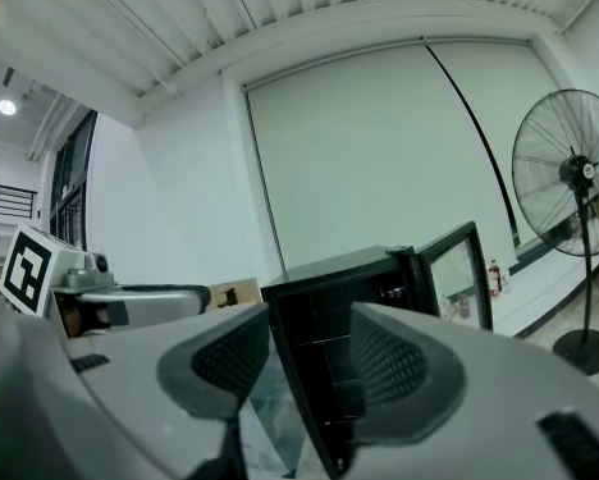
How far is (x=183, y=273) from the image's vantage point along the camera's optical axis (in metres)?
1.31

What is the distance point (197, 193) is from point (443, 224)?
5.578 feet

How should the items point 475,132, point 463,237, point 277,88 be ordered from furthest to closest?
point 277,88 > point 475,132 > point 463,237

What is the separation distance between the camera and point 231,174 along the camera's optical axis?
120.1cm

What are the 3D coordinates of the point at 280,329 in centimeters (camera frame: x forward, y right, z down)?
(47.2, -4.7, 22.5)

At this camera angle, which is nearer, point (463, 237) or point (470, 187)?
point (463, 237)

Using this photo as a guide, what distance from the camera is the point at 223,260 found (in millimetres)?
1226

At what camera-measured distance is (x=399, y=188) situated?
1131 mm

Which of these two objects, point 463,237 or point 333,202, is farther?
point 333,202

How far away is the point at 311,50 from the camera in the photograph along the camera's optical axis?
3.657 ft

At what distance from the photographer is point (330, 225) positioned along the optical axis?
124.9 centimetres

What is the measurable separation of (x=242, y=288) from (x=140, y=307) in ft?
3.58

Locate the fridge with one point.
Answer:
(335, 307)

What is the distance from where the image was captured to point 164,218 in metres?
1.35

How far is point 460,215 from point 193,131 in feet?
6.79

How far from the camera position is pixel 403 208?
3.721 ft

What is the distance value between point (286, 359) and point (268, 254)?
0.77 m

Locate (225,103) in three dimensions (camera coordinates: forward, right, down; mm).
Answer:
(1189, -578, -1016)
